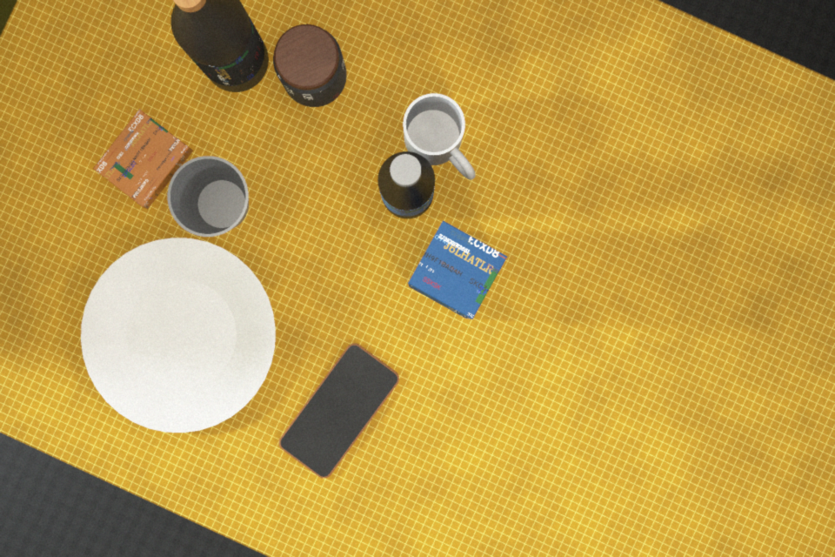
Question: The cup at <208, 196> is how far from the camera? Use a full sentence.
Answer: In camera coordinates, the cup at <208, 196> has a depth of 1.41 meters.

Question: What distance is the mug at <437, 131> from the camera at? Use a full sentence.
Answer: The estimated depth of the mug at <437, 131> from the camera is 1.41 meters.

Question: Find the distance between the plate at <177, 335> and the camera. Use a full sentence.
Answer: From where the picture was taken, the plate at <177, 335> is about 1.41 meters away.

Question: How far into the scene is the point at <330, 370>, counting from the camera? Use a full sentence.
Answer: The distance between the camera and the point at <330, 370> comes out to 1.40 meters.

